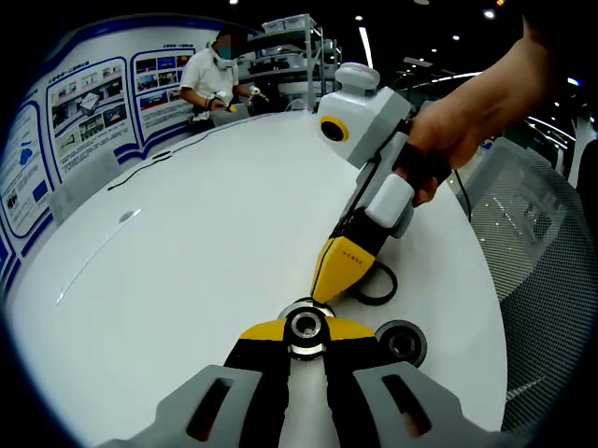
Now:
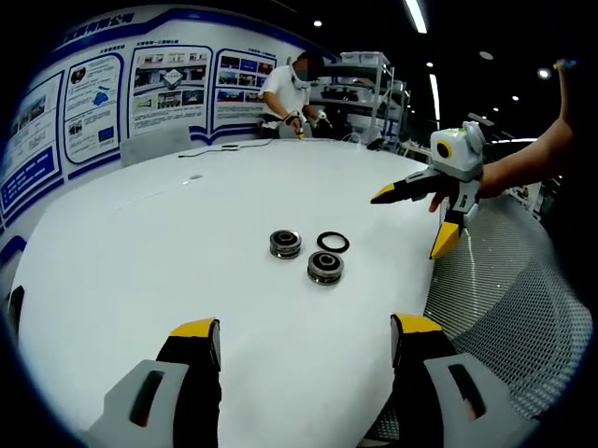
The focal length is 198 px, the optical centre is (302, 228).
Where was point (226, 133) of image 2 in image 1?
[159, 141]
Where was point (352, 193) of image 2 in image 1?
[339, 175]
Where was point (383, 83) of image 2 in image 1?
[313, 44]
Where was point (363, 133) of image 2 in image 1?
[303, 99]
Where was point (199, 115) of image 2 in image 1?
[126, 131]
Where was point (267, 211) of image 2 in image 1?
[237, 252]
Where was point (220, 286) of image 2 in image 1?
out of view
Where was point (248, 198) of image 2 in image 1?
[198, 233]
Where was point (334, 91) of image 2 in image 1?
[262, 64]
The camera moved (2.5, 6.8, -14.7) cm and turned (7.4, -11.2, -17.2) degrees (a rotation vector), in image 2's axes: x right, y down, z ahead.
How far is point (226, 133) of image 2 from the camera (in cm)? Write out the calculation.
Same point in image 1: (159, 141)
Lens distortion: too large to triangulate
Depth ≈ 215.9 cm
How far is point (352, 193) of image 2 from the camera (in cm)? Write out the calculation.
Same point in image 1: (339, 175)
Lens distortion: small
Corrected for the turn = (339, 175) rotated by (-7.4, 11.2, 17.2) degrees = (390, 218)
Shift in x = 390 - 352 = 38 px
Pixels from centre = 390 - 302 = 88 px
Depth = (focal length · move right - pixels from centre · move ahead) / shift = (198 · 2.5 - 88 · (-14.7)) / 38 = (495 - (-1293.6)) / 38 = 1788.6 / 38 = 47.1 cm
